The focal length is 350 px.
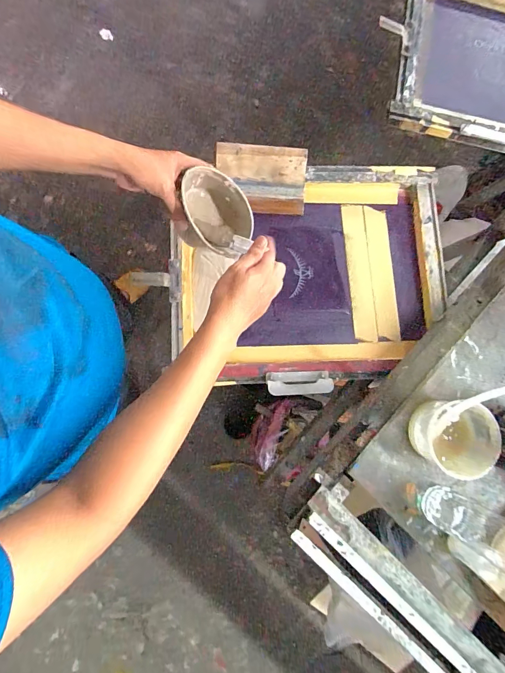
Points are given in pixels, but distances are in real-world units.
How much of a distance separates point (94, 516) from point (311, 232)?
0.61 m

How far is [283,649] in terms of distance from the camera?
4.065 ft

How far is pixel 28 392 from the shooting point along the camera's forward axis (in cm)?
26.6

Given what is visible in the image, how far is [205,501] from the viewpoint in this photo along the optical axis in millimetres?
1281

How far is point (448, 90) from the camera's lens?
0.80m

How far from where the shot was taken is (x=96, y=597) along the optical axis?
48.08 inches

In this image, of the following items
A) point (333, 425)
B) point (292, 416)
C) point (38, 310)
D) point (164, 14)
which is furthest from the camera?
point (164, 14)

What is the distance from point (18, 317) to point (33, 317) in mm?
12

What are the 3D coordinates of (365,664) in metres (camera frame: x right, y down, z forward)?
(0.432, 1.254, 1.338)

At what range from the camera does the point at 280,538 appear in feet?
4.26

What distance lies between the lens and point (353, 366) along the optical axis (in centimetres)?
66.6

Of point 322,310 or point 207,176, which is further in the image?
point 322,310

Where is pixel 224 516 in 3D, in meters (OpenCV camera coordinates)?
(-0.102, 0.663, 1.289)

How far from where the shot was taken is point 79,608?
1.21m

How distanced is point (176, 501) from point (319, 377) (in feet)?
2.98

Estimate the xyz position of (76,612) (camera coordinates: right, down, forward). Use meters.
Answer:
(-0.605, 0.947, 1.202)

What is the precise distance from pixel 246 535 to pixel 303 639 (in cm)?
47.4

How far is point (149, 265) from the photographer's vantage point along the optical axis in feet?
2.18

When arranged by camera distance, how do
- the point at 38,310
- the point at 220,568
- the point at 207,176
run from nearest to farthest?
1. the point at 38,310
2. the point at 207,176
3. the point at 220,568

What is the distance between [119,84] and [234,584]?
208.2cm

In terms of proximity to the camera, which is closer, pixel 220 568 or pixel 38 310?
pixel 38 310

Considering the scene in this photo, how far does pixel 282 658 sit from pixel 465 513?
44.82 inches

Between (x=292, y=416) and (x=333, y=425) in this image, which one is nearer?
(x=333, y=425)
